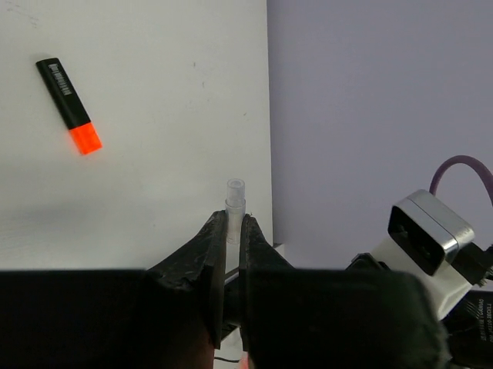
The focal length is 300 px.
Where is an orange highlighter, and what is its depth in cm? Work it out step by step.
Position in the image: (78, 122)
Endpoints: (58, 110), (79, 99)
Span in the image = sqrt((79 - 58)^2 + (110 - 99)^2) = 24 px
Physical span ≈ 2.5 cm
Depth = focal length * physical span / span in the image = 300 * 2.5 / 24 = 31.2 cm
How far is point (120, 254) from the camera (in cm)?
40.1
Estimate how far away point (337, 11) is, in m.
0.711
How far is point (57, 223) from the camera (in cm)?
33.1
